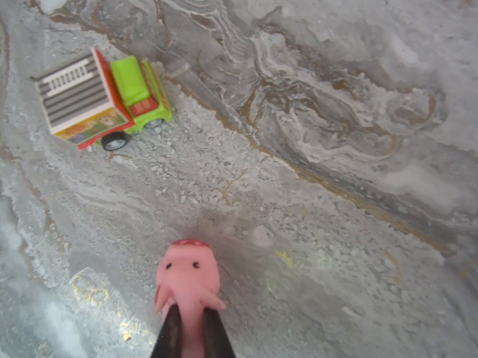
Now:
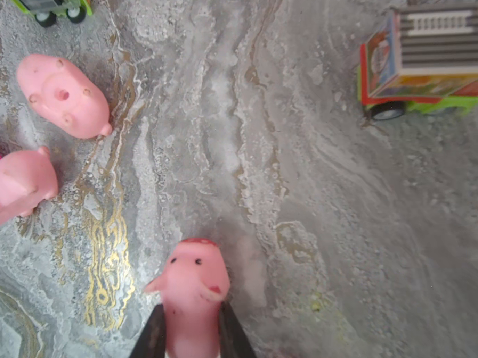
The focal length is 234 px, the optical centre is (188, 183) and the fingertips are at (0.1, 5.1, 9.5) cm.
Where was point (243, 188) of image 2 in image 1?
[32, 260]
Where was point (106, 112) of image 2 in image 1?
out of view
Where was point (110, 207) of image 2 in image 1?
out of view
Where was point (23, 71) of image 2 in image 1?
out of view
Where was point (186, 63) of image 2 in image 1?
out of view
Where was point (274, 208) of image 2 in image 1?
[64, 265]
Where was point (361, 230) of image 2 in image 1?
[138, 250]
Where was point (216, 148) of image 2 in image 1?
out of view
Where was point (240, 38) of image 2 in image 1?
out of view
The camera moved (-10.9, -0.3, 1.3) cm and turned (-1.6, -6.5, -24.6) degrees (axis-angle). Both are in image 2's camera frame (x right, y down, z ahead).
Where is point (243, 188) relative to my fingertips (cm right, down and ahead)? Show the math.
Match in image 1: (32, 260)
Lens distortion: small
Corrected for the turn = (32, 260) rotated by (1.6, 6.5, 24.6) degrees = (53, 187)
Parallax in x = 53 − 243 = -190 px
Pixels from centre = 53 − 188 = -135 px
Depth = (focal length × move right − pixels from centre × move ahead) ÷ parallax = (234 × (-10.9) − (-135) × 1.3) ÷ (-190) = (-2550.6 − (-175.5)) ÷ (-190) = -2375.1 ÷ (-190) = 12.5 cm
Right of the camera = (x − centre x) × depth ÷ focal length = (243 − 188) × 12.5 ÷ 234 = 2.9 cm
Down from the camera = (y − centre y) × depth ÷ focal length = (188 − 183) × 12.5 ÷ 234 = 0.3 cm
Offset = (right, down, depth) − fingertips = (2.9, 0.3, 12.5) − (0.1, 5.1, 9.5) = (2.8, -4.8, 3.0) cm
Would closing now pinch that exact spot? no
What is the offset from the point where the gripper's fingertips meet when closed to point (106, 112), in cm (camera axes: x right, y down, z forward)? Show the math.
Match in image 1: out of view, so can't triangulate
Depth ≈ 13.2 cm
Right of the camera ≈ -4.6 cm
Down from the camera ≈ -3.8 cm
Offset = (right, down, depth) − fingertips = (-4.6, -3.8, 13.2) − (0.1, 5.1, 9.5) = (-4.7, -8.9, 3.7) cm
Would closing now pinch that exact spot? no
